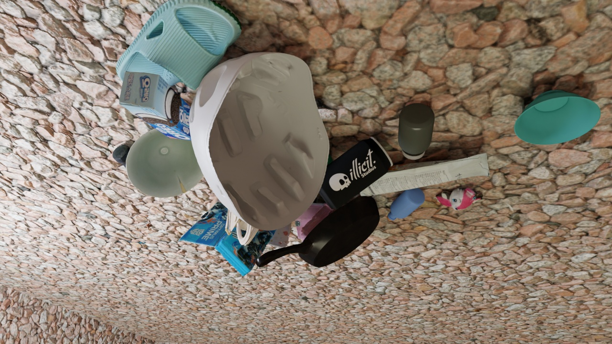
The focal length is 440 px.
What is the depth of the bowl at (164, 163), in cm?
93.2
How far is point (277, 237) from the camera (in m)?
1.13
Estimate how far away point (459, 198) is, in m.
0.97
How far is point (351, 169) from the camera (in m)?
0.81
